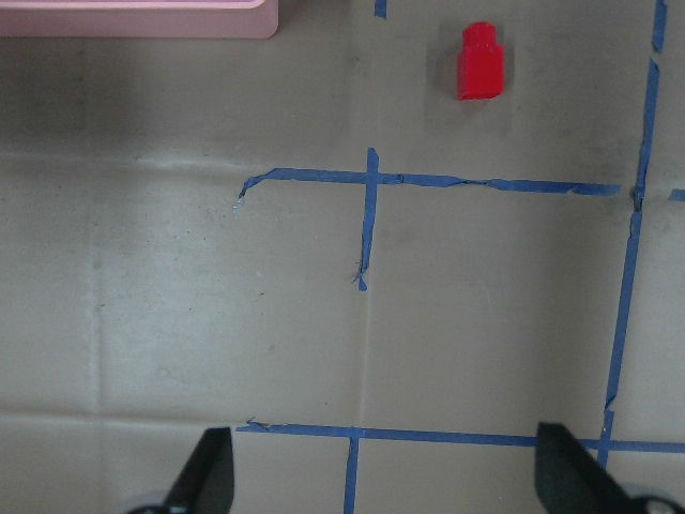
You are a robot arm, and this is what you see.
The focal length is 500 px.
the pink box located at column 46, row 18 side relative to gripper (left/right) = left
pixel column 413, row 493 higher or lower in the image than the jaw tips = lower
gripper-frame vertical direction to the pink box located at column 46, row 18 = up
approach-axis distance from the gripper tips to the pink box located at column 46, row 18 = 22.8 centimetres
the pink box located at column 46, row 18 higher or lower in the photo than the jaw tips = higher
